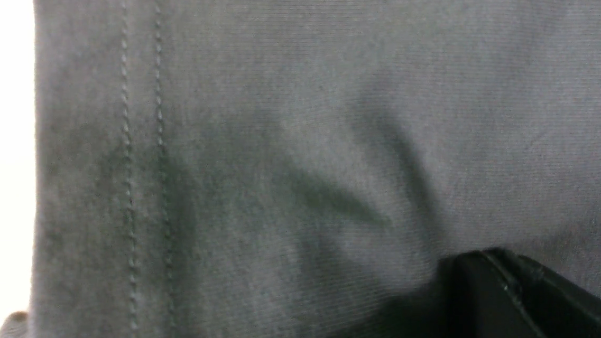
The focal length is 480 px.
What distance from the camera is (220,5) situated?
96 millimetres

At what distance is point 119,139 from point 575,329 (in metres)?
0.087

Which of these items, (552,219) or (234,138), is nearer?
(234,138)

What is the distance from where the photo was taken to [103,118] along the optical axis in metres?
0.085

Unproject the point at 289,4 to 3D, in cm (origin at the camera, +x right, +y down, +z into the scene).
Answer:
(-0.2, -3.4, 9.9)

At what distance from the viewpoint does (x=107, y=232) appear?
8.3cm

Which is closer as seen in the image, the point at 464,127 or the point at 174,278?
the point at 174,278

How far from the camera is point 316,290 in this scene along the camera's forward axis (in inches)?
3.65

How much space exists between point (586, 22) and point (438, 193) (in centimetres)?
5.5

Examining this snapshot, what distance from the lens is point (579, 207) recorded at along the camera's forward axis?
0.113 metres

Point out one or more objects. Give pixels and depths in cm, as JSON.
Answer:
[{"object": "shirt", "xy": [281, 137], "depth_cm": 9.4}]

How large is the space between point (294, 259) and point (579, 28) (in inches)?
3.37

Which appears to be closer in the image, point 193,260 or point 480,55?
point 193,260

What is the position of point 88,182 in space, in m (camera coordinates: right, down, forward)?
(-0.037, 0.002, 0.083)

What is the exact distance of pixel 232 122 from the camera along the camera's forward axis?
0.091 metres

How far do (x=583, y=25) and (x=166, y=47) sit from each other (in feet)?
0.309

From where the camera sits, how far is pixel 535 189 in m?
0.109

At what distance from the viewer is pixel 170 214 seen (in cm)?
8.6
